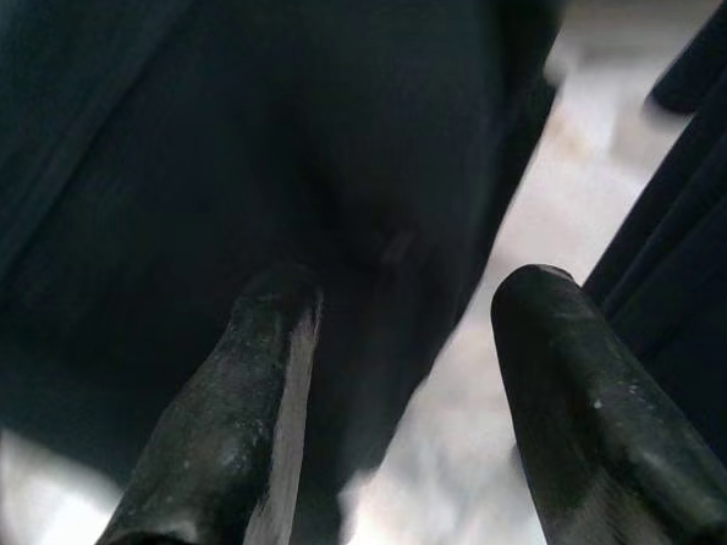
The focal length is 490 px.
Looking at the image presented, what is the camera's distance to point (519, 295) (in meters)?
0.086

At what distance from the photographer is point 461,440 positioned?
669 millimetres

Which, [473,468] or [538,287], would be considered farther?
[473,468]

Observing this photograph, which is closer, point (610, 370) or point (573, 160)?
point (610, 370)

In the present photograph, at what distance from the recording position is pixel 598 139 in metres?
0.872

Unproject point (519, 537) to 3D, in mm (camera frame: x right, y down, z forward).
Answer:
(195, 330, 600)

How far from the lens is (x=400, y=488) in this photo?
0.649 metres

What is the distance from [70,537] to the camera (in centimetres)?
66.8

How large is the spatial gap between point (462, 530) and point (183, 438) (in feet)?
2.147

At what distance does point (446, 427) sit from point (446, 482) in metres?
0.072

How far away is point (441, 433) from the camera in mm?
678

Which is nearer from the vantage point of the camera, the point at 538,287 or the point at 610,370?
the point at 610,370

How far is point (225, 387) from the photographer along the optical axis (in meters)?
0.060

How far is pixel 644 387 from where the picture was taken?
0.059 m

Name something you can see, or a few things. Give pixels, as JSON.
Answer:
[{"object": "black garment", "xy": [284, 163]}]

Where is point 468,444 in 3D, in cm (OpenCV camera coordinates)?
(14.5, 23.6, 66.5)

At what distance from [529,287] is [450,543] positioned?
0.627 meters

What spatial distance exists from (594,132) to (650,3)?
0.212m
